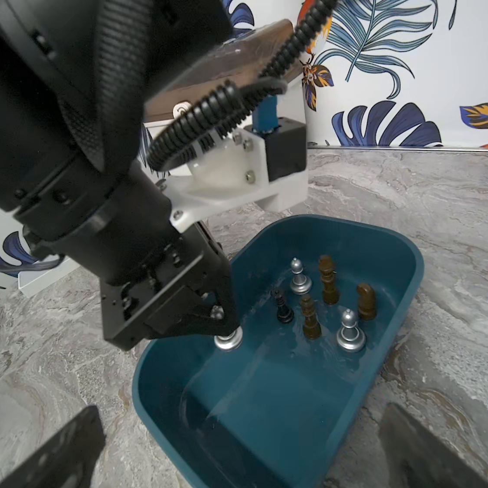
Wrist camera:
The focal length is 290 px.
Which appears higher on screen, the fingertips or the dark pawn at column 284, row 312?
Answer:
the dark pawn at column 284, row 312
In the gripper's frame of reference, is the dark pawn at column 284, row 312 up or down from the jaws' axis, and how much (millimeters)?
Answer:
98 mm down
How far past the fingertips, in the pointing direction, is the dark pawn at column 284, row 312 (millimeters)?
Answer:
185 mm
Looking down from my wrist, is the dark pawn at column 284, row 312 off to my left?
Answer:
no
